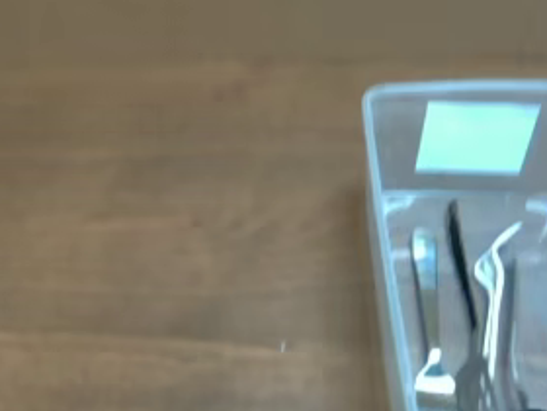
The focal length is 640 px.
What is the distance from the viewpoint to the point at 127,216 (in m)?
0.524

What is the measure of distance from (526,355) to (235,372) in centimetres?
18.8

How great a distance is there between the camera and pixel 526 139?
0.505 meters

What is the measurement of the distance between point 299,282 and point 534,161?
0.209 m

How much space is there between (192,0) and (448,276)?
38.3 cm

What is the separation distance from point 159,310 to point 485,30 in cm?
45.4

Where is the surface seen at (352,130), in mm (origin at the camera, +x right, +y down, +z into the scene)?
(72, -71, 610)

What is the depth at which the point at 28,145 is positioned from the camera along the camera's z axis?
59.6 cm

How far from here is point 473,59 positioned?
0.698 meters

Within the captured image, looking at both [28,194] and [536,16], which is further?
[536,16]

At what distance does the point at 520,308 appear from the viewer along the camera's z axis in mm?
457

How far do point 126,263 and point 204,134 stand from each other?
0.173 metres

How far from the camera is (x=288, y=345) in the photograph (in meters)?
0.432

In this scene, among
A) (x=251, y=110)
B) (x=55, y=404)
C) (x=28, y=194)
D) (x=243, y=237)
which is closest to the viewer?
(x=55, y=404)

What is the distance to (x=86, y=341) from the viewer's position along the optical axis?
0.432 metres

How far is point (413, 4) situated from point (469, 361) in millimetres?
383

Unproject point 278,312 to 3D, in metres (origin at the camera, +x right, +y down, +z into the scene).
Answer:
(0.002, 0.075, 0.453)

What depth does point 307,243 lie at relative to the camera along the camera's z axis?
502 mm

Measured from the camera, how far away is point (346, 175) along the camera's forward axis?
56.2 cm

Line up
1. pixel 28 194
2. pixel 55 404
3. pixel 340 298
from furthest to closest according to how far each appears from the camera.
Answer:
pixel 28 194 → pixel 340 298 → pixel 55 404

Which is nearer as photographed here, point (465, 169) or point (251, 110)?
point (465, 169)

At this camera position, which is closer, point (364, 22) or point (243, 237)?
point (243, 237)

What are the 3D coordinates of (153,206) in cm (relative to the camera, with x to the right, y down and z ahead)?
(-10.3, 0.1, 53.2)
